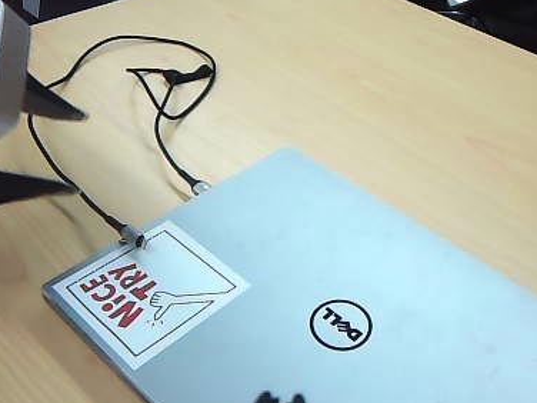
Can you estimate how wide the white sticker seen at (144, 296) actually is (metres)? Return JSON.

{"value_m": 0.089}

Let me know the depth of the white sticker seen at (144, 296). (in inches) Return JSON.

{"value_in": 16.6}

